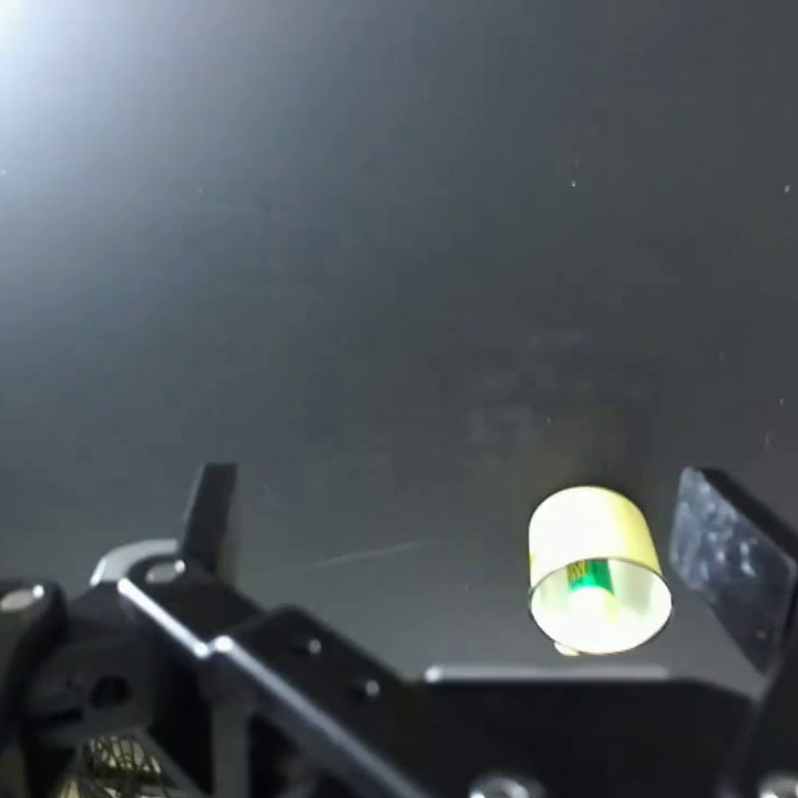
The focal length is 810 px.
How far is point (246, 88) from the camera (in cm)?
49.6
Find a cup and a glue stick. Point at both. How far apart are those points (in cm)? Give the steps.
Cup: pixel (586, 522), depth ≈ 57.6 cm
Glue stick: pixel (589, 574), depth ≈ 55.4 cm
Gap across the image ≈ 3.3 cm
Depth gap = 57.6 - 55.4 = 2.2 cm
Total distance = √(gap across the image² + depth gap²) = √(3.3² + 2.2²) = 4.0 cm
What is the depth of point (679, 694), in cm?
9.4
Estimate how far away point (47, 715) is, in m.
0.107
